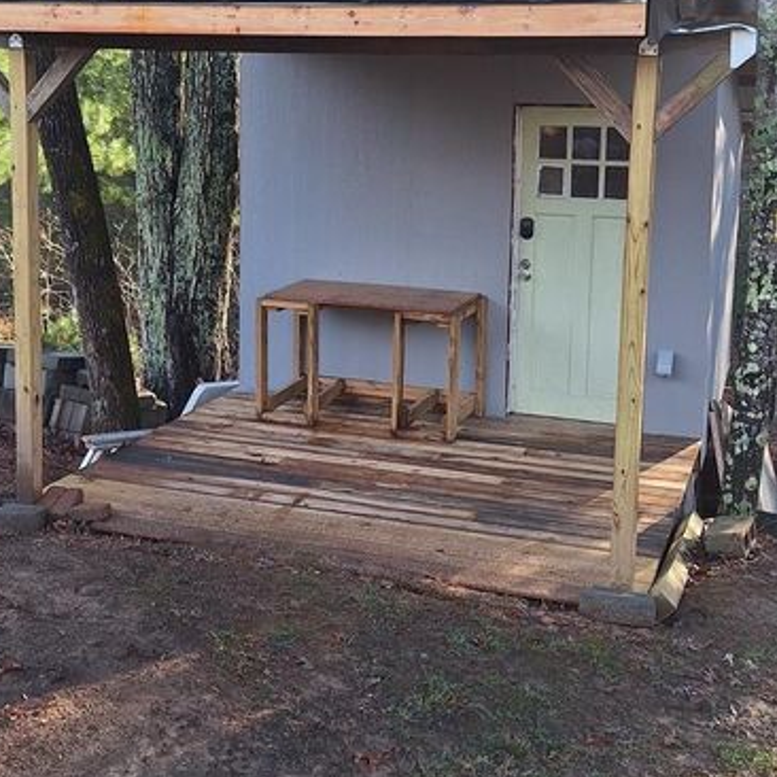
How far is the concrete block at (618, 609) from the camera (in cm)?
423.8
